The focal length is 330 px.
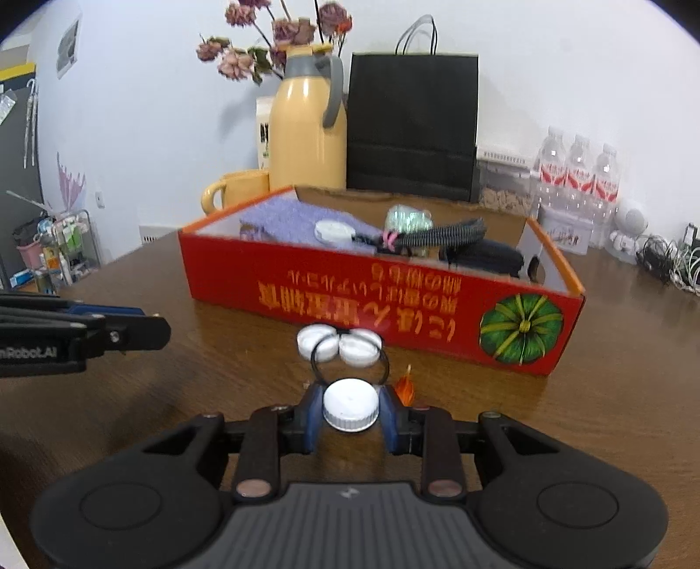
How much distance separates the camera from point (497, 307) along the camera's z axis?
19.7cm

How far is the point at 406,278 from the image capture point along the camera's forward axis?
0.208 m

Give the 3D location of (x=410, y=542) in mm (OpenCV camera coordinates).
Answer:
(9, 36, 42)

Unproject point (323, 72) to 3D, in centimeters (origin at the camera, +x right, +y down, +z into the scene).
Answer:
(-4.7, -40.6, 42.9)

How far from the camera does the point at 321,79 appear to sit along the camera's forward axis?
434mm

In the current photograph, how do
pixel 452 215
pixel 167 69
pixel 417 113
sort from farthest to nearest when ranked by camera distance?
pixel 167 69 → pixel 417 113 → pixel 452 215

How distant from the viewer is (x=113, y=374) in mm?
202

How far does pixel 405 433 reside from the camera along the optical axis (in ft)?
0.302

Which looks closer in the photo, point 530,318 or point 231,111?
point 530,318

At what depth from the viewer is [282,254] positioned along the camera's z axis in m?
0.229

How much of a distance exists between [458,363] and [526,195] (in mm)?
433

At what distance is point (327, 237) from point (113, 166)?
139.8 centimetres

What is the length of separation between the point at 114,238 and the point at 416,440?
1.716 metres

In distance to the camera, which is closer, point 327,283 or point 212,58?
point 327,283

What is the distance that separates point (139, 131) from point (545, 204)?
1.336m

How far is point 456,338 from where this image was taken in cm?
22.0

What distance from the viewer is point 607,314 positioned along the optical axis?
0.983 ft
